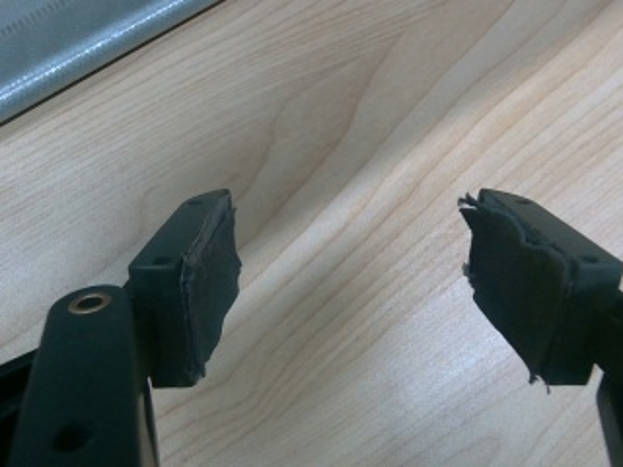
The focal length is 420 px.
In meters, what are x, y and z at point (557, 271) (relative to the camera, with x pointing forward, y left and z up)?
(0.076, -0.045, -0.007)

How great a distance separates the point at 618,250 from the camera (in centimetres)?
14.7

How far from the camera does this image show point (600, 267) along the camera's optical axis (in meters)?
0.072

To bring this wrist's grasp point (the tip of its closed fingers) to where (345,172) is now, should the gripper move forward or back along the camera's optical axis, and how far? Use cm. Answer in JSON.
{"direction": "forward", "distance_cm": 4.1}

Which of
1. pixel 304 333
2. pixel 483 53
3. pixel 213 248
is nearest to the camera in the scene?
pixel 213 248

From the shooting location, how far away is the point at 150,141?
148mm

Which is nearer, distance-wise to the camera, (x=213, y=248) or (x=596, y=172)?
(x=213, y=248)

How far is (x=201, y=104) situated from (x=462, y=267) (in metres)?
0.108

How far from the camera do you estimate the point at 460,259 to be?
14.4cm

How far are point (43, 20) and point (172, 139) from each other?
6.1 centimetres

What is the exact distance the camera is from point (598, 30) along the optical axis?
164 millimetres

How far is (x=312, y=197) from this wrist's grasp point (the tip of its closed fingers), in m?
0.041

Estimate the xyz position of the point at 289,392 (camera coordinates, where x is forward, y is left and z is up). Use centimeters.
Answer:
(13.5, 0.7, -5.0)

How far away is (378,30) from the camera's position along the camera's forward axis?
6.30 inches

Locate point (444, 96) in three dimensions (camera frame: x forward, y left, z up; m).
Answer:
(0.156, -0.050, 0.051)

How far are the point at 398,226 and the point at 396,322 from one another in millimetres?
32

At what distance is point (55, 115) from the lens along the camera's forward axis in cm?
14.9

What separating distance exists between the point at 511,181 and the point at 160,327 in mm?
129

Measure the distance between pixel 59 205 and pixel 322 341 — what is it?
0.098m

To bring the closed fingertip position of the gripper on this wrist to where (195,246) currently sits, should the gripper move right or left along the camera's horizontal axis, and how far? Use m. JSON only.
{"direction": "left", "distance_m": 0.031}

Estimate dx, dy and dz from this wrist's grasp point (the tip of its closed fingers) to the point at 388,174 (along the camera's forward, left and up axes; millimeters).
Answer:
(42, -19, 16)

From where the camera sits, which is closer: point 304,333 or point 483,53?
point 304,333

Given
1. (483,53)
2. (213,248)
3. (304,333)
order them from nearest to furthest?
(213,248)
(304,333)
(483,53)

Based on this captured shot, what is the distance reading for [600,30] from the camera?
16.4 centimetres

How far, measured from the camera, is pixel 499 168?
151mm

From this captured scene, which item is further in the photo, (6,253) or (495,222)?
(6,253)

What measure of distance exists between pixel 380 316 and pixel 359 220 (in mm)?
33
